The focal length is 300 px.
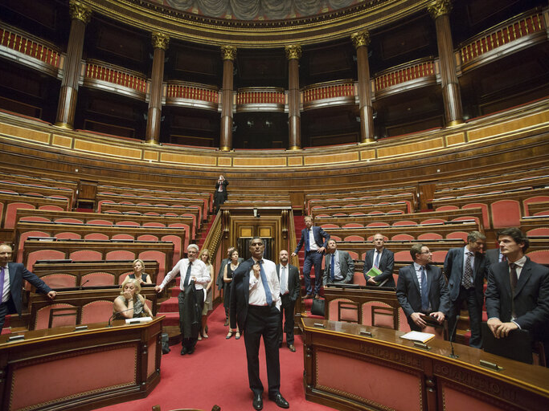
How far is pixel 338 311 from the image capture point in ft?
9.39

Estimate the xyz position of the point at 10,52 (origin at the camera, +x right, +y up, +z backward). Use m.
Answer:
(-6.41, 3.71, -7.06)

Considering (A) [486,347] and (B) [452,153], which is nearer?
(A) [486,347]

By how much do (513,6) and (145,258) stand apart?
10.9 metres

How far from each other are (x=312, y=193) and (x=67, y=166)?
586 cm

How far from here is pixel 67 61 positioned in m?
7.47

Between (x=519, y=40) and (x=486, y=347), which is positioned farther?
(x=519, y=40)

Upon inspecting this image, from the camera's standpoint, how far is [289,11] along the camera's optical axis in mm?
9755

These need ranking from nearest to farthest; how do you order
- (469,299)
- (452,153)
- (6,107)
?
(469,299) < (452,153) < (6,107)

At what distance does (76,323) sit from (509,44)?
983 cm

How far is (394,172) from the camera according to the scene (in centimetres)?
728

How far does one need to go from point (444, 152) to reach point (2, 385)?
25.5 feet

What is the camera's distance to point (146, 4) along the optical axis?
28.1 ft

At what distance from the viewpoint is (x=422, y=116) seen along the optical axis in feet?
31.9

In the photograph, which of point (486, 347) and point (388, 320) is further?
point (388, 320)

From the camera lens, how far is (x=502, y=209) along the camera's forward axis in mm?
4272

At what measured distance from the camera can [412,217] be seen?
479cm

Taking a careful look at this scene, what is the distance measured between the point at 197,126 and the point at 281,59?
12.4 feet

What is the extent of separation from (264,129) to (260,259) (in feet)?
30.4

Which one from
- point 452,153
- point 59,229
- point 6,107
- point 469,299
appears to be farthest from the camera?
point 6,107

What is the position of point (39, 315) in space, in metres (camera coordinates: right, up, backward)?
(-1.97, -0.92, -2.45)

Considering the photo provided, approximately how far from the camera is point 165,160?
8.01 m

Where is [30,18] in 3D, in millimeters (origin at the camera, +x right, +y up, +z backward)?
(-6824, 5255, -8179)
